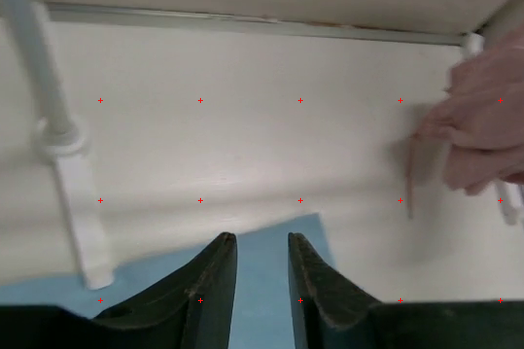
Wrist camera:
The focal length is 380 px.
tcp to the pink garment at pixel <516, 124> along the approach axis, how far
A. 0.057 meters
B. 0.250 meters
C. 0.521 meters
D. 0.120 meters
B. 0.250 meters
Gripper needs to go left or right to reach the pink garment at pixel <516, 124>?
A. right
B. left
A. right
